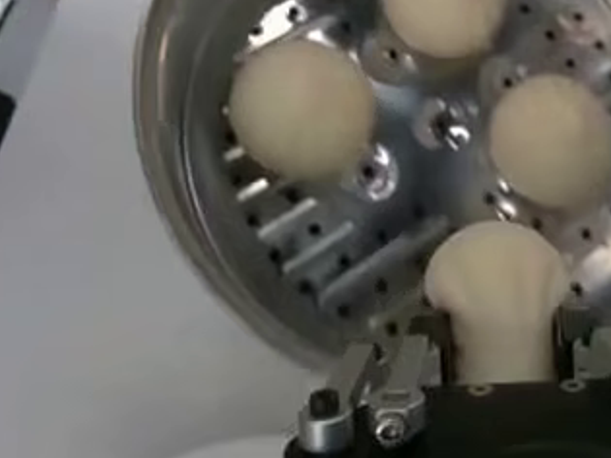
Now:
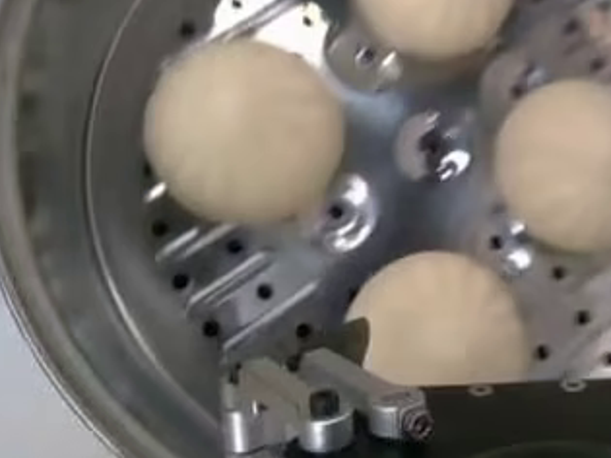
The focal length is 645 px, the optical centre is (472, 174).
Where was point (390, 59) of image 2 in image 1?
[409, 57]
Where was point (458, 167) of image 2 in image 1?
[461, 141]
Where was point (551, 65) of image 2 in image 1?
[535, 63]
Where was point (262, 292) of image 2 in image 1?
[312, 229]
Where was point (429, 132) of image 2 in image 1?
[439, 114]
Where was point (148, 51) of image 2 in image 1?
[230, 48]
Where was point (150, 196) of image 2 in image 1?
[230, 156]
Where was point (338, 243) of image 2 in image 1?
[369, 195]
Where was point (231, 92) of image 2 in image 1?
[298, 77]
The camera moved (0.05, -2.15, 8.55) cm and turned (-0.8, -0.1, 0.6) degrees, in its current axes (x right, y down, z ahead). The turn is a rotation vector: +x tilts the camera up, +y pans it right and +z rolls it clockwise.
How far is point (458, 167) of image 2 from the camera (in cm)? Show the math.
Match in image 1: (461, 141)
Lens distortion: small
With the camera's turn undone = (461, 141) rotated by (0.8, 0.1, -0.6) degrees = (462, 132)
Disparity in y = 132 − 167 = -35 px
Pixels from centre = 132 − 174 = -42 px
Depth = (focal length × move down − pixels from centre × move ahead) / disparity = (645 × (-2.15) − (-42) × 8.55) / (-35) = (-1386.75 − (-359.1)) / (-35) = -1027.65 / (-35) = 29.4 cm
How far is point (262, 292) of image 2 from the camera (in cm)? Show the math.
Match in image 1: (312, 229)
Lens distortion: small
With the camera's turn undone = (312, 229) rotated by (0.8, 0.1, -0.6) degrees = (314, 222)
Disparity in y = 222 − 292 = -70 px
Pixels from centre = 222 − 174 = 48 px
Depth = (focal length × move down − pixels from centre × move ahead) / disparity = (645 × (-2.15) − 48 × 8.55) / (-70) = (-1386.75 − 410.4) / (-70) = -1797.15 / (-70) = 25.7 cm
